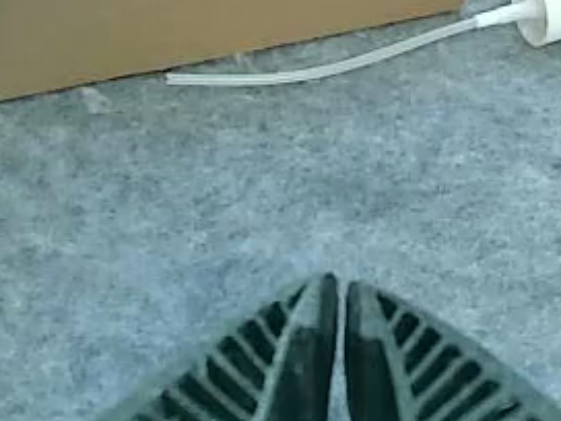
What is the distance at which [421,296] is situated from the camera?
8.90 inches

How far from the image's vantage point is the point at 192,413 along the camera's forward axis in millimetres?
104

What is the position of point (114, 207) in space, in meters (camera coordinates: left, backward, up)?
(0.043, -0.257, 0.001)

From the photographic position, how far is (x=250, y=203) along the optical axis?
25.1 cm

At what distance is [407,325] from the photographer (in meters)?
0.122

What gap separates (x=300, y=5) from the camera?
0.889 ft

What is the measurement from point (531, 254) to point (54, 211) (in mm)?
125

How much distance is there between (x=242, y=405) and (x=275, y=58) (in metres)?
0.187

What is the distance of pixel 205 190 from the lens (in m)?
0.256

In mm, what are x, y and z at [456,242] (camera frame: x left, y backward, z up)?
(-45, -234, -8)

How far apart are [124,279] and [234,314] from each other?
3.0 cm

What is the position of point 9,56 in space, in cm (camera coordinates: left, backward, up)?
(7.4, -26.8, 4.3)

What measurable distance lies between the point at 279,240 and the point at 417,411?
0.139 m

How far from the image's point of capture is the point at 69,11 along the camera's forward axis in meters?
0.259

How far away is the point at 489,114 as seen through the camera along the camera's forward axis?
259 millimetres

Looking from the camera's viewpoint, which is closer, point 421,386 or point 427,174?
point 421,386

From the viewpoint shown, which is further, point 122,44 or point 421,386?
point 122,44

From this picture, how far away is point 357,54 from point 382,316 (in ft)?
0.552

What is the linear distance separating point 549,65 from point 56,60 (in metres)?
0.143

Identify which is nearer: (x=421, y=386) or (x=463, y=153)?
(x=421, y=386)

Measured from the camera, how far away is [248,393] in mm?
108
